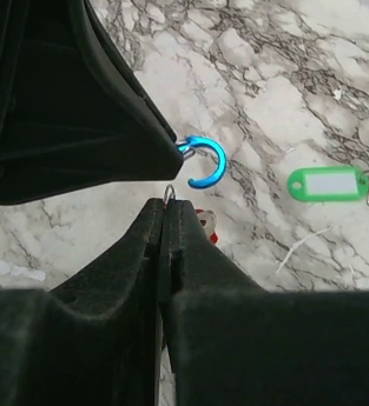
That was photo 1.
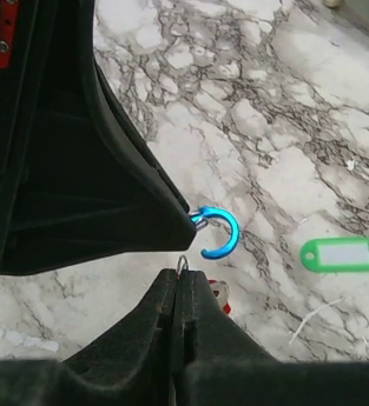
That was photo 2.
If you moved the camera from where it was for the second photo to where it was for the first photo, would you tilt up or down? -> down
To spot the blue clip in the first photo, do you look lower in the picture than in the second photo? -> no
